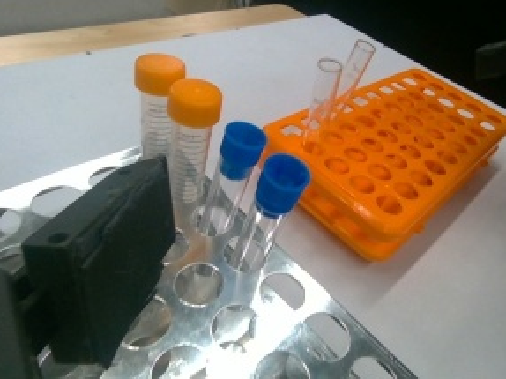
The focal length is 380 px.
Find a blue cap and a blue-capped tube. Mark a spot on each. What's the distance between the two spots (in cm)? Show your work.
Blue cap: pixel (244, 141), depth ≈ 14.2 cm
Blue-capped tube: pixel (284, 173), depth ≈ 13.2 cm
Gap in the image plane ≈ 1.9 cm
Depth gap = 14.2 − 13.2 = 1.0 cm
Straight-line distance = √(gap in the image plane² + depth gap²) = √(1.9² + 1.0²) = 2.1 cm
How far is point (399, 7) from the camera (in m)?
1.204
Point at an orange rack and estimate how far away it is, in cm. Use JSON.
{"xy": [413, 136], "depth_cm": 31.7}
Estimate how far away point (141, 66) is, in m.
0.159
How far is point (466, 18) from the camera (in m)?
1.055
